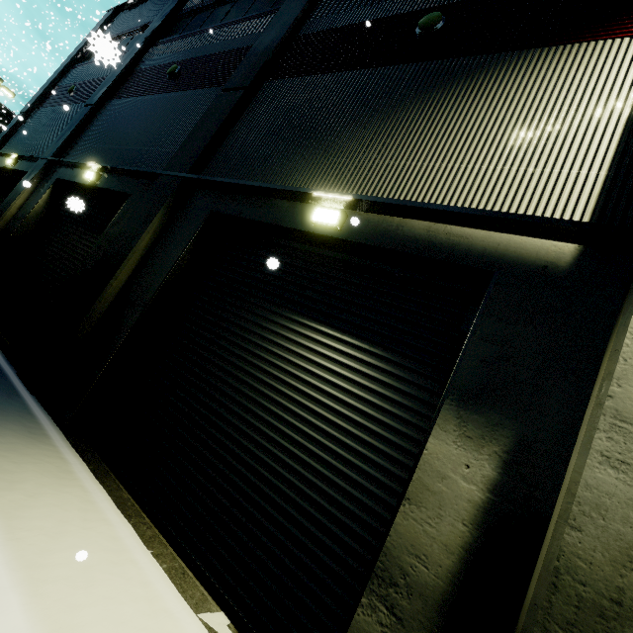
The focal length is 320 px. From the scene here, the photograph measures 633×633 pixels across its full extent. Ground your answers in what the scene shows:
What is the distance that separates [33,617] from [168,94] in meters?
11.3

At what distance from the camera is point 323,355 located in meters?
4.16

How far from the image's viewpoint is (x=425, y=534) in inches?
106

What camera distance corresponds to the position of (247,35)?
28.4 feet

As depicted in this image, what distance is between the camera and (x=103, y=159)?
9.22m

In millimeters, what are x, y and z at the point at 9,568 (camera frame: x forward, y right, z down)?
(2545, -2469, 2024)

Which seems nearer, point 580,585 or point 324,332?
point 580,585

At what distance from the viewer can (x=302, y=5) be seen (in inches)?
296

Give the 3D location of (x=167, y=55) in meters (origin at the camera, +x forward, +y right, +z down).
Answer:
(10.72, -5.04, -8.83)

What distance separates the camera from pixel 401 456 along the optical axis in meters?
3.32

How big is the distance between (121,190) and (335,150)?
5.86 meters

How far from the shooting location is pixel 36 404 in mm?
5289

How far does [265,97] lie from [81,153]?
728 cm

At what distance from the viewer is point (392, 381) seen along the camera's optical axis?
3670mm

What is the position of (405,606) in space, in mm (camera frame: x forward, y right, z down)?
(2562, 717, 2350)

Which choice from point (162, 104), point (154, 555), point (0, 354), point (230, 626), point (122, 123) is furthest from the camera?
point (122, 123)

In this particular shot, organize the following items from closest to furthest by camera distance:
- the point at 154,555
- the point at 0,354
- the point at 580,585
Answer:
the point at 580,585
the point at 154,555
the point at 0,354

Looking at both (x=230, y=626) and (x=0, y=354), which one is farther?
(x=0, y=354)

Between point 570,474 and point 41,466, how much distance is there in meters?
5.53

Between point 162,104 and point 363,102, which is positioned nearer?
point 363,102

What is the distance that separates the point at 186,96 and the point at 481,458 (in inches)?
417

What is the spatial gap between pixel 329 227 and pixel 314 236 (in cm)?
35

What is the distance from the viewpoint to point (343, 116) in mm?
5496
